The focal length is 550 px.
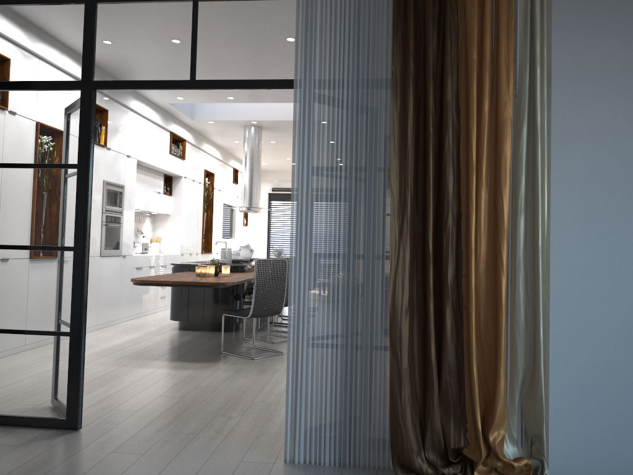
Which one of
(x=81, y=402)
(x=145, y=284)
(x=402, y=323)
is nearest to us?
(x=402, y=323)

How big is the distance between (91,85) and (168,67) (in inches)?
19.8

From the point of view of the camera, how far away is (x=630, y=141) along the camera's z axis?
2.86 metres

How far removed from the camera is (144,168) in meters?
9.00

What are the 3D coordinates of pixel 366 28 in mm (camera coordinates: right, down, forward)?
(272, -1061, 2994)

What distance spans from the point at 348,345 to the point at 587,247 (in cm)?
135

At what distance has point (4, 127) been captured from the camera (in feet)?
11.4

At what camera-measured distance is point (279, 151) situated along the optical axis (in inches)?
504

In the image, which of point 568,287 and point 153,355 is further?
point 153,355

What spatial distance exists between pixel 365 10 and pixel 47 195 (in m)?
2.23

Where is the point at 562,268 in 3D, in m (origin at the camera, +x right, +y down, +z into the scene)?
(1.29, 0.24, 2.87)

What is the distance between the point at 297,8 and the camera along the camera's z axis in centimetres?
306

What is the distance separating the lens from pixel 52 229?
341 cm

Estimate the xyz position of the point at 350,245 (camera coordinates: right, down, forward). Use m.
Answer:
(0.18, 0.12, 2.94)

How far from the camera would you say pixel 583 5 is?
292 centimetres

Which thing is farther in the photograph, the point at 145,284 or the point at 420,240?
the point at 145,284

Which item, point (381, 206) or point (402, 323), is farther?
point (381, 206)

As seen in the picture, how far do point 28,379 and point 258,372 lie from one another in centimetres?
207

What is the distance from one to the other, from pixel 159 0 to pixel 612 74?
8.71 ft

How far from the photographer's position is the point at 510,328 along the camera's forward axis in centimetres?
282

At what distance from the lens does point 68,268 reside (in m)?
3.39

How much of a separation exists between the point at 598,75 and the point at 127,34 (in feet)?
9.02

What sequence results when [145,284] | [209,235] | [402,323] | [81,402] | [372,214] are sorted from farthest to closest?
[209,235], [145,284], [81,402], [372,214], [402,323]
